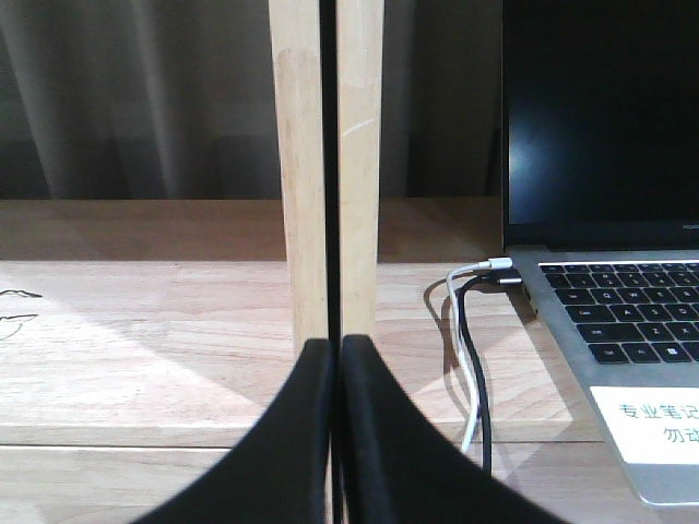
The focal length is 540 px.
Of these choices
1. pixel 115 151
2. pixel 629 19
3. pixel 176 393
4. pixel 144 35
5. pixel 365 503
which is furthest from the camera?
pixel 115 151

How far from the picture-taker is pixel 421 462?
0.233 feet

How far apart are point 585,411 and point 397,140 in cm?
38.9

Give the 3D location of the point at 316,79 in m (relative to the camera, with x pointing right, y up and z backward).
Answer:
(-0.007, 0.053, -0.178)

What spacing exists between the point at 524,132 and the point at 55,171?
52.6cm

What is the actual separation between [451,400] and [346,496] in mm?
233

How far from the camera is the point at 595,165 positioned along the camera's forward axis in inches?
17.21

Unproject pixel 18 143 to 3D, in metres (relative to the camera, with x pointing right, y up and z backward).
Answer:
(-0.374, 0.112, -0.636)

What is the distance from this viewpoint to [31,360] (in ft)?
1.138

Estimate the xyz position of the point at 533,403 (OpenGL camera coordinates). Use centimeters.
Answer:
(11.3, -9.5, -31.4)

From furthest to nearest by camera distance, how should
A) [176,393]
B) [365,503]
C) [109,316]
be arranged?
[109,316] → [176,393] → [365,503]

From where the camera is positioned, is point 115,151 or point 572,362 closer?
point 572,362

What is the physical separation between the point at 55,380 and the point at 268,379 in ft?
0.427

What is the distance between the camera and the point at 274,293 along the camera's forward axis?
409 millimetres

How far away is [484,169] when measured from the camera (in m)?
0.640

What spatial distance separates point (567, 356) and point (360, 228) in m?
0.200

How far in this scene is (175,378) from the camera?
332 mm

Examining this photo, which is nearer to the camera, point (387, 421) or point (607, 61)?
point (387, 421)

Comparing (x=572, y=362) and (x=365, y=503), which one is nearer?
(x=365, y=503)

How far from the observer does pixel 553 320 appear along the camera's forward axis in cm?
35.9

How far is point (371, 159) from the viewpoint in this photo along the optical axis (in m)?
0.189

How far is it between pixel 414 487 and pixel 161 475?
30.1cm

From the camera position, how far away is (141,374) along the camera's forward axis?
33.5cm
